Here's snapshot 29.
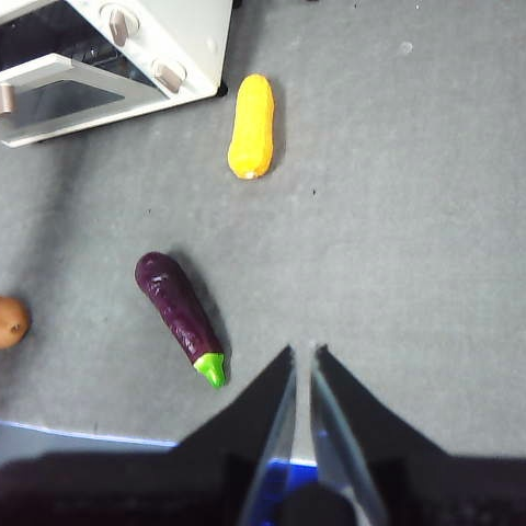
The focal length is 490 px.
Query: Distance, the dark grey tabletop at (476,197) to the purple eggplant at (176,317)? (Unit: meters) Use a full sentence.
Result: Taking depth into account, the dark grey tabletop at (476,197) and the purple eggplant at (176,317) are 0.302m apart.
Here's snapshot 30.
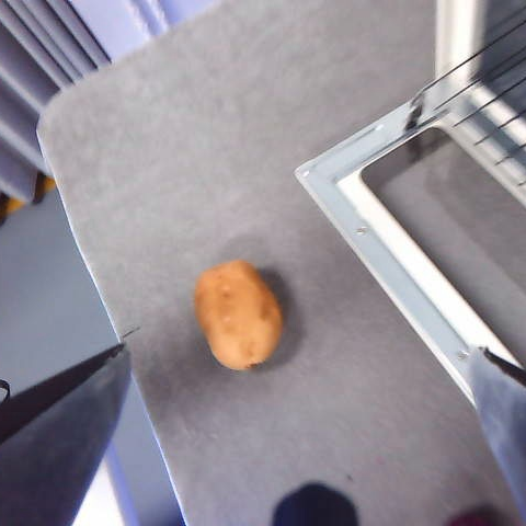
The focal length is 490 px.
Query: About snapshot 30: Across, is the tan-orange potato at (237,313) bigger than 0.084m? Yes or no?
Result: No.
